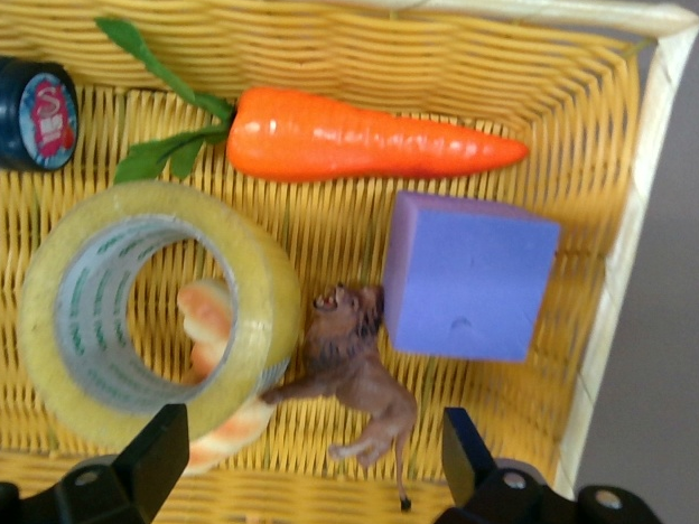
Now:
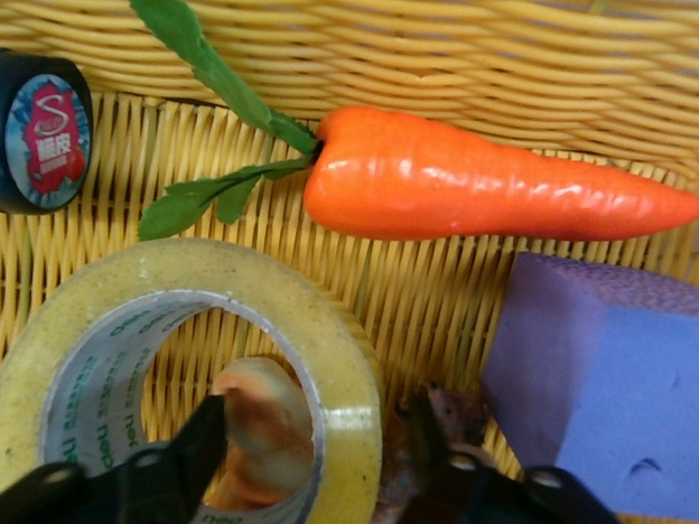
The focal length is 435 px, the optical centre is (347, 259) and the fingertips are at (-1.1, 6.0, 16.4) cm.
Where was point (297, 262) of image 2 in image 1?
[235, 205]
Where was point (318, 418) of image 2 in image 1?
[233, 291]
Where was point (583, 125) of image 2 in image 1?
[428, 94]
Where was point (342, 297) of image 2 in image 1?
[271, 230]
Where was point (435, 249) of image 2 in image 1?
[336, 191]
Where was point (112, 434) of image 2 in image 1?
[105, 329]
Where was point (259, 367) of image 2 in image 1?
[209, 283]
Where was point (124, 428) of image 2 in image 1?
[114, 328]
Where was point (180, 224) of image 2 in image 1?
[145, 176]
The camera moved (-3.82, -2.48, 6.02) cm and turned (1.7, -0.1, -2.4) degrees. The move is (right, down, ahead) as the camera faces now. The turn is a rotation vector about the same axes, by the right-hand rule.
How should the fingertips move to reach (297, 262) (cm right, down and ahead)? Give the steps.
Match in image 1: (235, 205)
Lens distortion: small
Without the rotation = (235, 205) rotated by (-1.7, 0.1, 2.4) degrees = (238, 213)
Disparity in x = 238 - 297 = -59 px
Pixels from centre = 238 - 347 = -109 px
Depth = (focal length * move right - pixels from centre * move ahead) / disparity = (435 * (-3.82) - (-109) * 6.02) / (-59) = (-1661.7 - (-656.18)) / (-59) = -1005.52 / (-59) = 17.0 cm
Right of the camera = (x - centre x) * depth / focal length = (297 - 347) * 17.0 / 435 = -2.0 cm
Down from the camera = (y - centre y) * depth / focal length = (262 - 259) * 17.0 / 435 = 0.1 cm
Offset = (right, down, depth) - fingertips = (-2.0, 0.1, 17.0) - (-1.1, 6.0, 16.4) = (-0.9, -5.9, 0.6) cm
Between the fingers? no
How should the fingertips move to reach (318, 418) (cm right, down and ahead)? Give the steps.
Match in image 1: (233, 291)
Lens distortion: small
Without the rotation = (233, 291) rotated by (-1.7, 0.1, 2.4) degrees = (232, 299)
Disparity in y = 299 - 418 = -119 px
Pixels from centre = 299 - 259 = 40 px
Depth = (focal length * move down - pixels from centre * move ahead) / disparity = (435 * (-2.48) - 40 * 6.02) / (-119) = (-1078.8 - 240.8) / (-119) = -1319.6 / (-119) = 11.1 cm
Right of the camera = (x - centre x) * depth / focal length = (318 - 347) * 11.1 / 435 = -0.7 cm
Down from the camera = (y - centre y) * depth / focal length = (418 - 259) * 11.1 / 435 = 4.1 cm
Offset = (right, down, depth) - fingertips = (-0.7, 4.1, 11.1) - (-1.1, 6.0, 16.4) = (0.4, -1.9, -5.3) cm
Between the fingers? no
